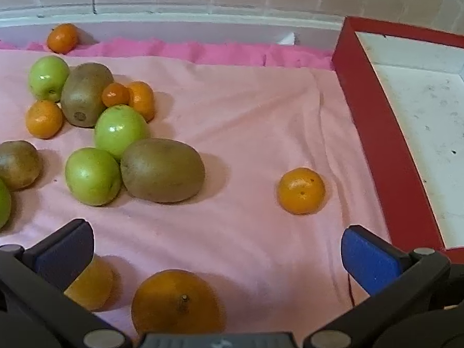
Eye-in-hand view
Keeping the brown-green kiwi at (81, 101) where it is, which way must the orange at (299, 186) be moved to reach it, right or left?
Left
Does the orange at (299, 186) span less than 10 cm in width? Return a boolean.
True
For moving the brown-green kiwi to the orange at (299, 186), state the direction in the image: up or down.
Down
